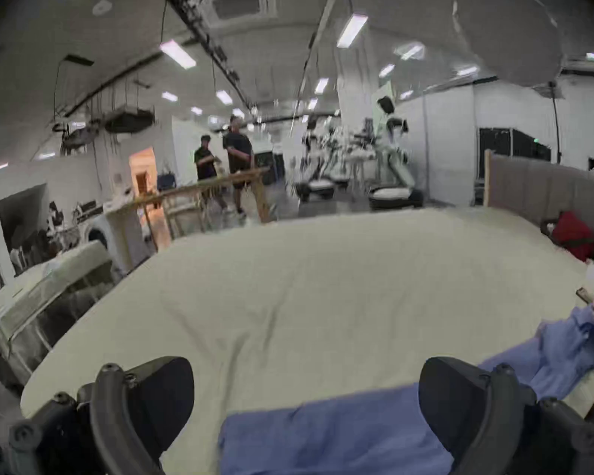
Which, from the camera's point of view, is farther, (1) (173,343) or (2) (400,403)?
(1) (173,343)

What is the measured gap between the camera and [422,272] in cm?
48.4

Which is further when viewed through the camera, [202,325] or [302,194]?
[302,194]

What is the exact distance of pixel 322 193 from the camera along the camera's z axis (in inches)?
148.99

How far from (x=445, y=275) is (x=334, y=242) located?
398 millimetres

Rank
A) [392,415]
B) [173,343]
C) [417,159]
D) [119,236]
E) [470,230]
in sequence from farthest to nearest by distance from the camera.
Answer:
[417,159] → [119,236] → [470,230] → [173,343] → [392,415]

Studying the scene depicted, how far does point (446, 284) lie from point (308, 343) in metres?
0.355

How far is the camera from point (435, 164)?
2.767 m

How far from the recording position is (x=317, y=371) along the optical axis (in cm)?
27.2

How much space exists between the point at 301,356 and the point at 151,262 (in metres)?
0.890

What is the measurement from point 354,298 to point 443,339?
8.15 inches

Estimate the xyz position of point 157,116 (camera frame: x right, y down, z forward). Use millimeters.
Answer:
(-4775, -4263, 5577)

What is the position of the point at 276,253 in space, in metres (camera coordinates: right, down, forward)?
(-0.069, 0.054, 0.722)

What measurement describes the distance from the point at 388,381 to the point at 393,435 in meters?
0.084

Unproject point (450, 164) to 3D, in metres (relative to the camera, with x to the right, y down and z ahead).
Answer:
(2.195, -1.116, 2.441)

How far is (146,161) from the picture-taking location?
573.3 cm

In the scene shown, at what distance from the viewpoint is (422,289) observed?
416 mm

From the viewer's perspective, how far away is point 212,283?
0.579 meters

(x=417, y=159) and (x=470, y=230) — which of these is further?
(x=417, y=159)

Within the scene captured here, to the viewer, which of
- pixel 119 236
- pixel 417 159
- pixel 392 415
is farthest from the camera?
pixel 417 159

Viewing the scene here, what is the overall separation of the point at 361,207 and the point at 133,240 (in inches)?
124.02

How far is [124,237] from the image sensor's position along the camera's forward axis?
1858 mm

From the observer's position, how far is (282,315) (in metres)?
0.408
